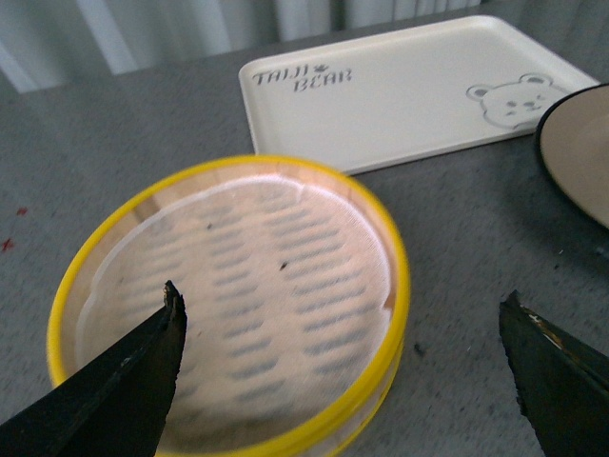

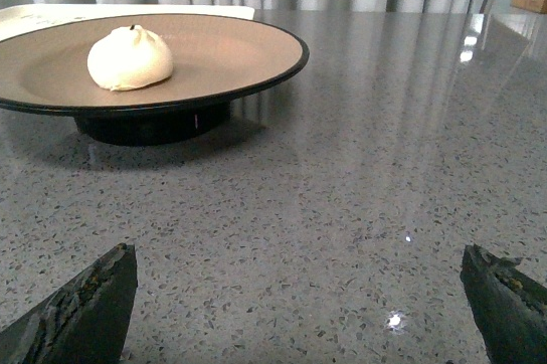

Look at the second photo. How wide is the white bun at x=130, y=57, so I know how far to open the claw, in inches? 2.2 inches
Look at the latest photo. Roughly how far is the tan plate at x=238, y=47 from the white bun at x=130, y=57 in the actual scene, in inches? 4.0 inches
